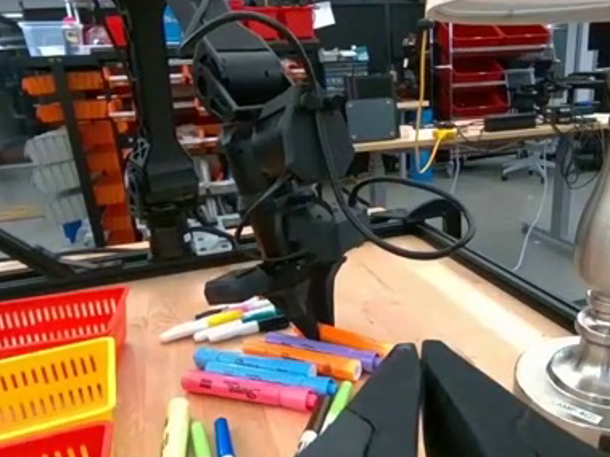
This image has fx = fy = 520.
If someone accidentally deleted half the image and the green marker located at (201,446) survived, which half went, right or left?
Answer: right
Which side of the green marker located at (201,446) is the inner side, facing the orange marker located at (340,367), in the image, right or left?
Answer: right
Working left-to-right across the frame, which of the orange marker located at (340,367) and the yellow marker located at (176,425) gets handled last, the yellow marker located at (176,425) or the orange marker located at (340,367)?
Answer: the orange marker
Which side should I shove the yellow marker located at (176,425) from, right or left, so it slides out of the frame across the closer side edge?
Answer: right
